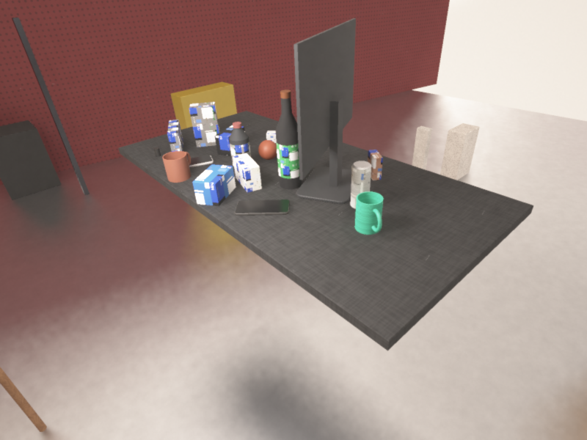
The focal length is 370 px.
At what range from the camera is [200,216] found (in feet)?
9.345

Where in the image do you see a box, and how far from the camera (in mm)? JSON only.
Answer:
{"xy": [247, 172], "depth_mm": 1159}

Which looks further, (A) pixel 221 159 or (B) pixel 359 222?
(A) pixel 221 159

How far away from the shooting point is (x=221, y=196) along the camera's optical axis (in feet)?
3.739

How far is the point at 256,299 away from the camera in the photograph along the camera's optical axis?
2080mm

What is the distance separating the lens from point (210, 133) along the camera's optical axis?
1.524 metres

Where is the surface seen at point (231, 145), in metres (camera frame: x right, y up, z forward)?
(-0.216, 0.259, 1.286)

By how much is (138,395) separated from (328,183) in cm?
126.9

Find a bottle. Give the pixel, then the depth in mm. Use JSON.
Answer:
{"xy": [287, 145], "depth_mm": 1115}

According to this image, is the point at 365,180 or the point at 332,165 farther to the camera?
the point at 332,165

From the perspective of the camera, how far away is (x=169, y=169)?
4.122 feet

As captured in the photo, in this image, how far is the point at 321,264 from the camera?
879 millimetres

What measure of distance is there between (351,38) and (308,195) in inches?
19.90

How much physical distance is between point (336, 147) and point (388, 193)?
218 millimetres

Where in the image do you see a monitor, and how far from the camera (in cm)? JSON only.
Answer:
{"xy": [324, 110], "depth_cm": 100.8}

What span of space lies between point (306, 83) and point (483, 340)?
1564mm

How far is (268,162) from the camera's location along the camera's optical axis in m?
1.384

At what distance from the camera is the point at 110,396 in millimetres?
1630

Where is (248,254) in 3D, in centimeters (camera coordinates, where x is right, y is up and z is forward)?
(-29.6, -22.9, 242.3)

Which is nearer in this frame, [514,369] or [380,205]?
[380,205]
